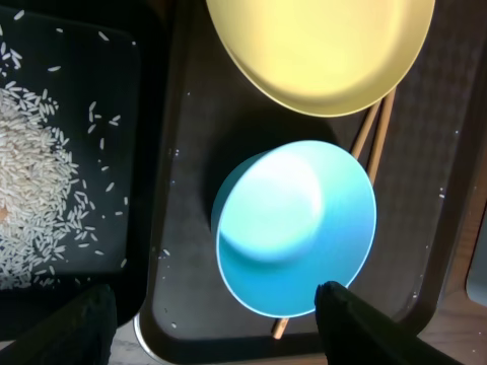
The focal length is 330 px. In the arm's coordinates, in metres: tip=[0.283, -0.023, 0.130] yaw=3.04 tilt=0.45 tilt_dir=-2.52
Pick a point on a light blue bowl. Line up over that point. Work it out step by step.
Light blue bowl: at (293, 214)
Going straight down, the gripper lands at: (148, 208)
Error right in the image ≈ 0.116 m
Error up in the image ≈ -0.018 m
Image right, in the arm's axes = (cos(yaw), sin(yaw)) = (cos(3.04), sin(3.04)) = (-0.995, 0.101)
Image up, in the arm's axes = (-sin(yaw), cos(yaw)) = (-0.101, -0.995)
Move = error right · image right + error up · image up = 0.116 · (-0.995, 0.101) + (-0.018) · (-0.101, -0.995) = (-0.114, 0.030) m
New position = tip + move = (0.283, -0.023) + (-0.114, 0.030) = (0.169, 0.007) m
Length of the move = √((-0.114)² + 0.030²) = 0.118 m
Lined up before the move (within 0.02 m)? 0.118 ≥ 0.02, so no
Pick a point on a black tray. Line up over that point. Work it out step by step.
Black tray: at (113, 72)
Going straight down, the gripper lands at: (148, 208)
Error right in the image ≈ -0.016 m
Error up in the image ≈ 0.082 m
Image right, in the arm's axes = (cos(yaw), sin(yaw)) = (cos(3.04), sin(3.04)) = (-0.995, 0.101)
Image up, in the arm's axes = (-sin(yaw), cos(yaw)) = (-0.101, -0.995)
Move = error right · image right + error up · image up = -0.016 · (-0.995, 0.101) + 0.082 · (-0.101, -0.995) = (0.008, -0.083) m
New position = tip + move = (0.283, -0.023) + (0.008, -0.083) = (0.291, -0.106) m
Length of the move = √(0.008² + (-0.083)²) = 0.083 m
Lined up before the move (within 0.02 m)? 0.083 ≥ 0.02, so no
